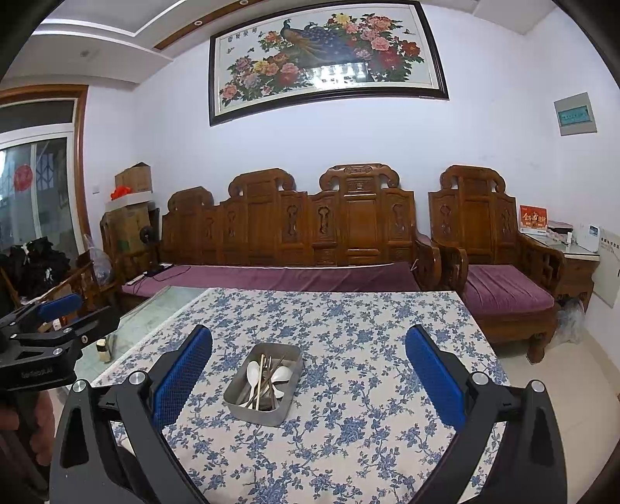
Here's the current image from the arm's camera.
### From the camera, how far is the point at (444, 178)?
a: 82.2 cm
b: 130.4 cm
b: 130.4 cm

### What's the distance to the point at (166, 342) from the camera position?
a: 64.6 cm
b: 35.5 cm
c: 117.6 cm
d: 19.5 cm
a: 64.6 cm

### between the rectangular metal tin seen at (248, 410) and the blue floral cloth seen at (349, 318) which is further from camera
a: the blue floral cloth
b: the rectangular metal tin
a: the blue floral cloth

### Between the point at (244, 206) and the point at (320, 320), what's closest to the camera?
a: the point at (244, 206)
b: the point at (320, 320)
b: the point at (320, 320)

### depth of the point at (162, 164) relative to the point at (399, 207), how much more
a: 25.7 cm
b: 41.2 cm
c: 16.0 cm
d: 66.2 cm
b: 41.2 cm

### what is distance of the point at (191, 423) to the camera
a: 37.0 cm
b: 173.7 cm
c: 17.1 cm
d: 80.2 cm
a: 37.0 cm

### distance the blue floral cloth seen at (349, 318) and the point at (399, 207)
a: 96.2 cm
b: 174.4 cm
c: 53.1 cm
a: 96.2 cm

